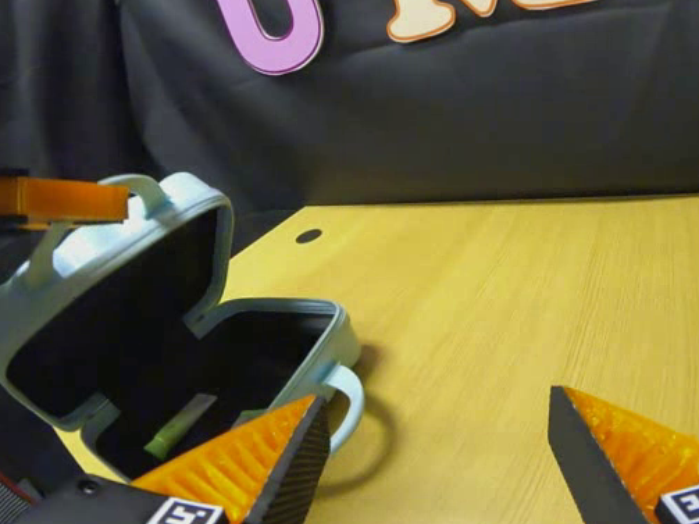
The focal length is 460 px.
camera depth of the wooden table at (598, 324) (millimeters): 425
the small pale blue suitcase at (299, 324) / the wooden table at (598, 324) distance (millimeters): 341
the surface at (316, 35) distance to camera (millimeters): 700
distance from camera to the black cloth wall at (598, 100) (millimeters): 558
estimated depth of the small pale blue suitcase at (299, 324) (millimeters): 528
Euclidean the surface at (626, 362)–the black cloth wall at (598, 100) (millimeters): 453
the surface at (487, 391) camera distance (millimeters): 411
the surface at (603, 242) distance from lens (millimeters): 540
